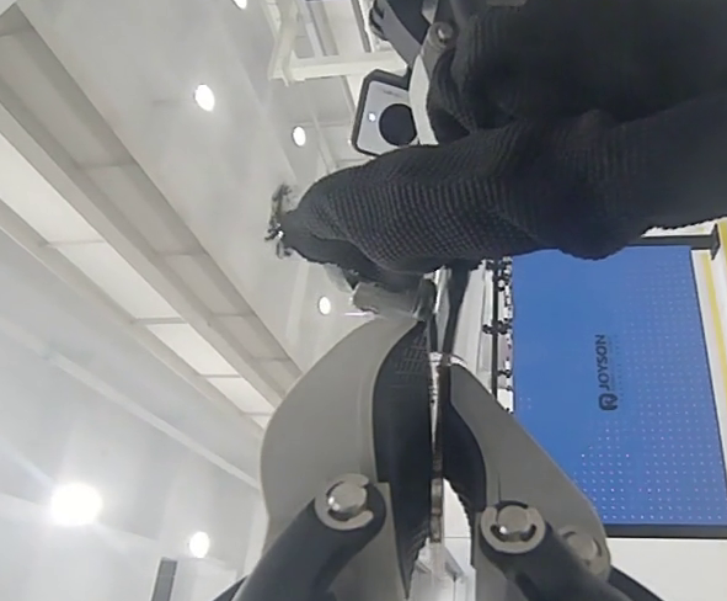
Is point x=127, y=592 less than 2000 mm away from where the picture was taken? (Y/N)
N.
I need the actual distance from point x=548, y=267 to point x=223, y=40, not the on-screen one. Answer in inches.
It comes to 138.9 in.
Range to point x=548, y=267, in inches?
94.7 in or so.
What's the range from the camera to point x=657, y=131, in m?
Somewhere near 0.090 m.
